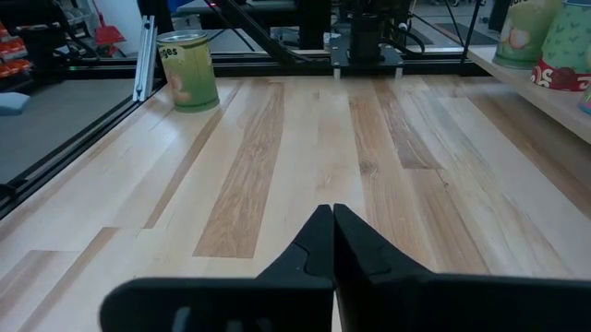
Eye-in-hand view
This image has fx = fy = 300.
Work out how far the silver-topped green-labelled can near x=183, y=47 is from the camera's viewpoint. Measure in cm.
Maybe 38.4 cm.
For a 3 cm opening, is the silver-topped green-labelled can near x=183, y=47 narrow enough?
no
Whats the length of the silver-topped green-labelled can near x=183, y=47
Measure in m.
My estimate is 0.109 m.
